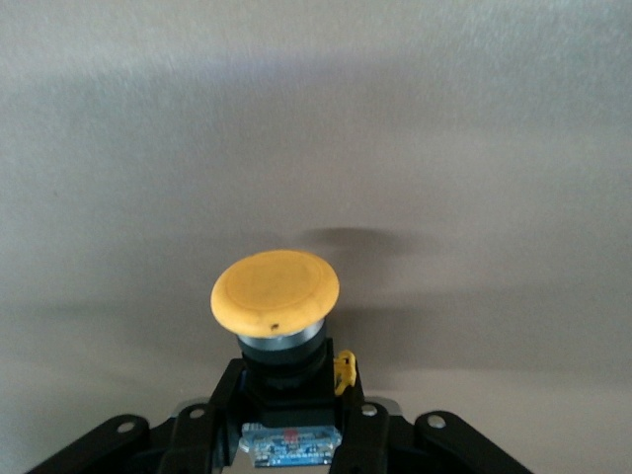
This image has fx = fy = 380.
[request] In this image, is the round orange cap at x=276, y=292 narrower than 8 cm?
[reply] Yes.
